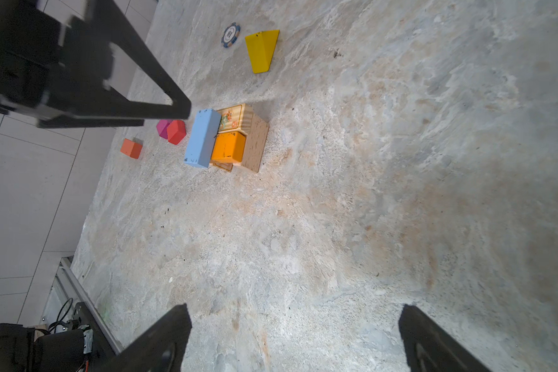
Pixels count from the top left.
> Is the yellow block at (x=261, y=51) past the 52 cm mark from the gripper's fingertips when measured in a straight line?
nope
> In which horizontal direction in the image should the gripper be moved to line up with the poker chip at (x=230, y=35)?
left
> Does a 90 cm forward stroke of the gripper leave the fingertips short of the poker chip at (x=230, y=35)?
nope
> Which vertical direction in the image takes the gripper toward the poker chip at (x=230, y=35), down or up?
up
